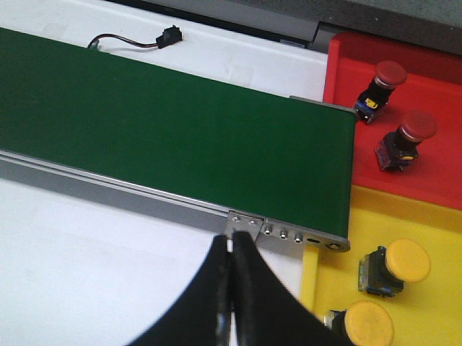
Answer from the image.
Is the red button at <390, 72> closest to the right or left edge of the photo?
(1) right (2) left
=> (1)
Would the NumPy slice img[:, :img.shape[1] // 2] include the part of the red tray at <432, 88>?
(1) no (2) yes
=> (1)
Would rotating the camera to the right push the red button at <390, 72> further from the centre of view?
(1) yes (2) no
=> (2)
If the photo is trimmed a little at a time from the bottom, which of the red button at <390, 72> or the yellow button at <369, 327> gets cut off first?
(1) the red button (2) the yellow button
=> (2)
